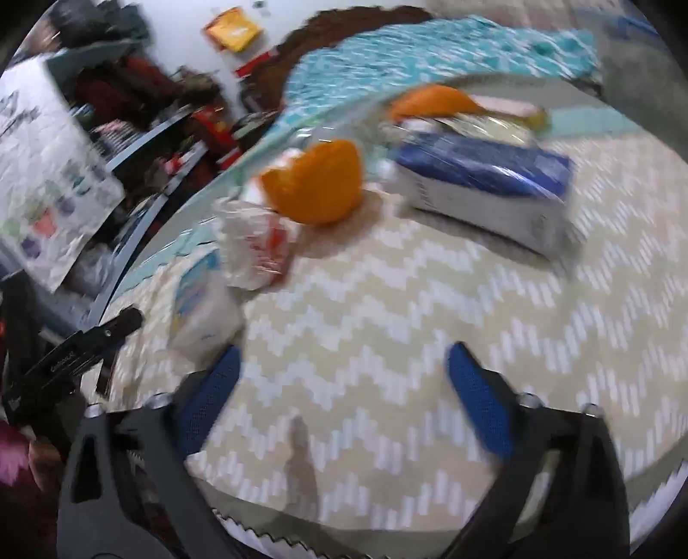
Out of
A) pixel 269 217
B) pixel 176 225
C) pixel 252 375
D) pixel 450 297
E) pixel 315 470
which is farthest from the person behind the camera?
pixel 176 225

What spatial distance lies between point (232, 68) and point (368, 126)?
216.7 centimetres

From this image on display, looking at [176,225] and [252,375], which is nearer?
[252,375]

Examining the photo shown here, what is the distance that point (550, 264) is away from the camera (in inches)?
4.50

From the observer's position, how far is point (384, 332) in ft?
0.450

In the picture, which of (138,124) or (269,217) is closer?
(269,217)

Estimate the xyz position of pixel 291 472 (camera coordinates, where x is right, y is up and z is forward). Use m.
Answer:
(-0.026, -0.098, 0.106)

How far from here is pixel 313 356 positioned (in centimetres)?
14.5

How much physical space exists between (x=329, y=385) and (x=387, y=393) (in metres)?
0.032

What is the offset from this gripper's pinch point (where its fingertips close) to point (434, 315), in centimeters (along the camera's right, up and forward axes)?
(4.5, 1.7, 0.1)

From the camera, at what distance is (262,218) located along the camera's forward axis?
0.671 ft

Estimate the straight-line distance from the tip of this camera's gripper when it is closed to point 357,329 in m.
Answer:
0.019

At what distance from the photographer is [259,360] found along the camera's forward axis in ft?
0.524

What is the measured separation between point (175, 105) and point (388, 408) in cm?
227.5

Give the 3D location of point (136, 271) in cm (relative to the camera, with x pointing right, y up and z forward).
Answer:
(-43.7, 1.2, 43.7)

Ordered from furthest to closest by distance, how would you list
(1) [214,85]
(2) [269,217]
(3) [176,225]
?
(1) [214,85]
(3) [176,225]
(2) [269,217]

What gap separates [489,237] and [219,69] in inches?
98.22

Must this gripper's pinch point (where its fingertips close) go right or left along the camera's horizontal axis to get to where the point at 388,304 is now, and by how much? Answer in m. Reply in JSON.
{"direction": "right", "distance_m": 0.024}

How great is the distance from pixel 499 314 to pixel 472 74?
1.553 ft

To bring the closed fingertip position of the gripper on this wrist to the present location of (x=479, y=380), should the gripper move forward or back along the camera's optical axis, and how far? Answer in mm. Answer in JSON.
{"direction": "back", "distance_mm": 48}

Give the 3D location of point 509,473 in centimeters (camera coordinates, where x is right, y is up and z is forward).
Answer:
(3.8, -4.5, 3.9)

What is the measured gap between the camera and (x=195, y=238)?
350 millimetres

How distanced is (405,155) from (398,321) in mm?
98

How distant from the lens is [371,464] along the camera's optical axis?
0.317 ft

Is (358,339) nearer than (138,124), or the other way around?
(358,339)

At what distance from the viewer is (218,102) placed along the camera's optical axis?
1.726 meters

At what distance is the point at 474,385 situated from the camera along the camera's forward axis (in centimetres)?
8.3
